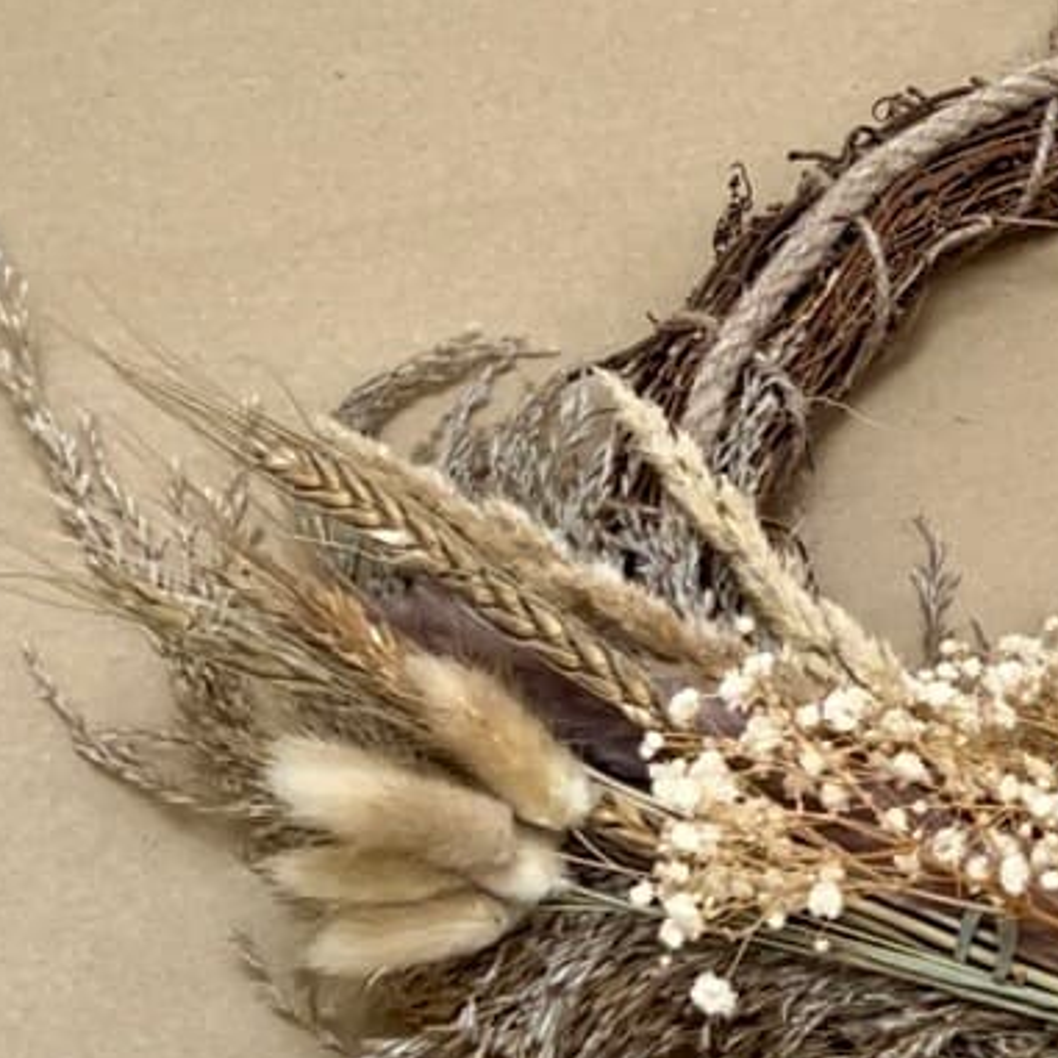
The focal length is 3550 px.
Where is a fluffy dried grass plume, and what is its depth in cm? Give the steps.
Pixel: (404, 815)
Opposite edges: (267, 759), (553, 870)
Span in pixels = sqrt((553 - 267)^2 + (870 - 759)^2) = 307 px
Physical span: about 6.5 cm
Distance = focal length * physical span / span in pixels = 3550 * 6.5 / 307 = 75.2 cm
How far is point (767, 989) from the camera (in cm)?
78.8
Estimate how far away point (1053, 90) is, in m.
0.896
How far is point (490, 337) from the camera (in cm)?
91.2
